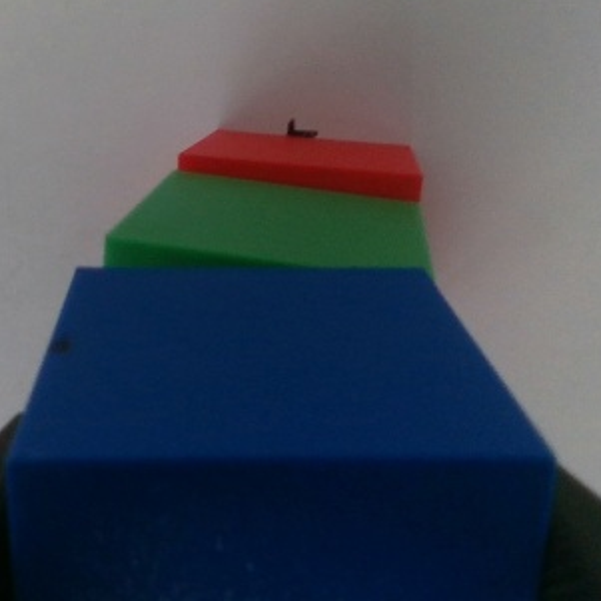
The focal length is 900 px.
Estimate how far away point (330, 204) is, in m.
0.179
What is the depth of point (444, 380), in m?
0.105
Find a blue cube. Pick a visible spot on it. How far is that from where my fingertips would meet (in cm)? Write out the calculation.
Where the fingertips would meet: at (257, 481), depth: about 11.9 cm
Blue cube: at (280, 448), depth: about 8.9 cm
Forward = object depth - fingertip depth = 8.9 - 11.9 = -3.0 cm
Right of the fingertips: about 0.1 cm
Down from the fingertips: about -1.1 cm
Distance = sqrt(forward^2 + right^2 + down^2) = sqrt((-3.0)^2 + 0.1^2 + (-1.1)^2) = 3.2 cm
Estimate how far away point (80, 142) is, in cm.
22.8
